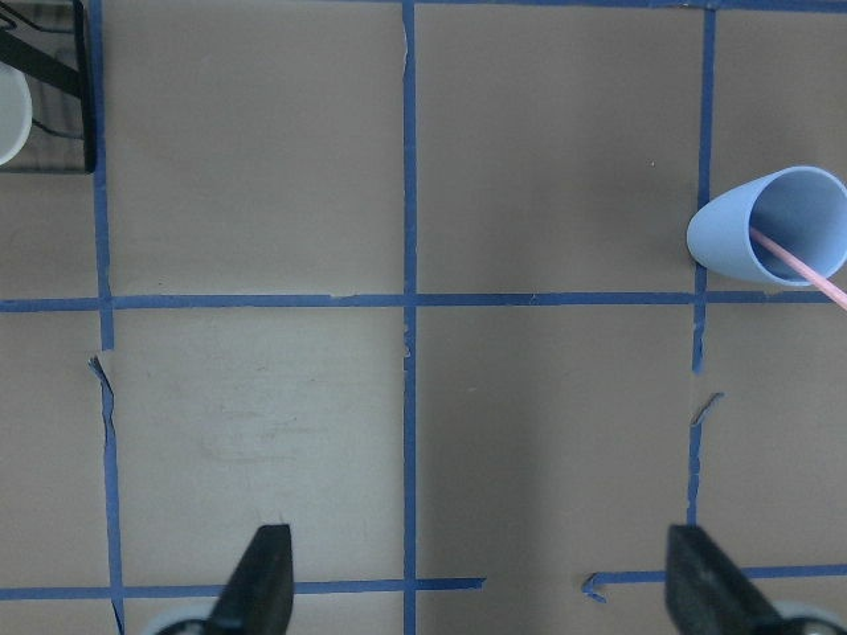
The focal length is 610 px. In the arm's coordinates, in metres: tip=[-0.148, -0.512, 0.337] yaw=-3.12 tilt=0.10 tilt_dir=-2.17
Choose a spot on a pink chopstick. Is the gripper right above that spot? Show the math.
Pink chopstick: at (781, 252)
Spot straight below the gripper: (420, 378)
Gap right in the image ~ 0.257 m
Gap up in the image ~ 0.093 m
Image right, in the arm's axes = (cos(yaw), sin(yaw)) = (cos(-3.12), sin(-3.12)) = (-1.000, -0.022)
Image up, in the arm's axes = (-sin(yaw), cos(yaw)) = (0.022, -1.000)
Move = gap right * image right + gap up * image up = 0.257 * (-1.000, -0.022) + 0.093 * (0.022, -1.000) = (-0.255, -0.099) m
New position = tip + move = (-0.148, -0.512) + (-0.255, -0.099) = (-0.403, -0.611) m
Length of the move = sqrt((-0.255)**2 + (-0.099)**2) = 0.274 m
Lined up (within 0.02 m)? 0.274 >= 0.02, so no
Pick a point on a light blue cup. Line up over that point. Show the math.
Light blue cup: at (796, 205)
Spot straight below the gripper: (420, 378)
Gap right in the image ~ 0.276 m
Gap up in the image ~ 0.128 m
Image right, in the arm's axes = (cos(yaw), sin(yaw)) = (cos(-3.12), sin(-3.12)) = (-1.000, -0.022)
Image up, in the arm's axes = (-sin(yaw), cos(yaw)) = (0.022, -1.000)
Move = gap right * image right + gap up * image up = 0.276 * (-1.000, -0.022) + 0.128 * (0.022, -1.000) = (-0.273, -0.134) m
New position = tip + move = (-0.148, -0.512) + (-0.273, -0.134) = (-0.421, -0.646) m
Length of the move = sqrt((-0.273)**2 + (-0.134)**2) = 0.304 m
Lined up to begin with (within 0.02 m)? 0.304 >= 0.02, so no
